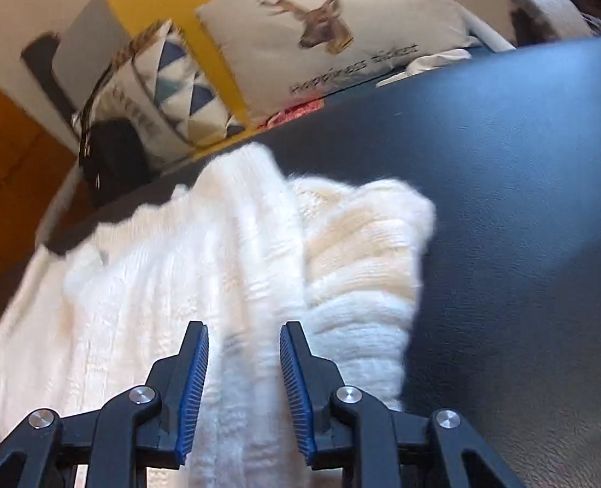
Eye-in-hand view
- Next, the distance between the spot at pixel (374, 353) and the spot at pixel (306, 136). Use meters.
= 0.206
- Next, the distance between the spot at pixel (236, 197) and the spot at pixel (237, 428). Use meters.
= 0.142
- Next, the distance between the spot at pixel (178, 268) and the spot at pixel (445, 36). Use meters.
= 0.620
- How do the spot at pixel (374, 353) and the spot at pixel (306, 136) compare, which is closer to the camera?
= spot at pixel (374, 353)
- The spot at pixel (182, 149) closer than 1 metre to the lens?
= yes
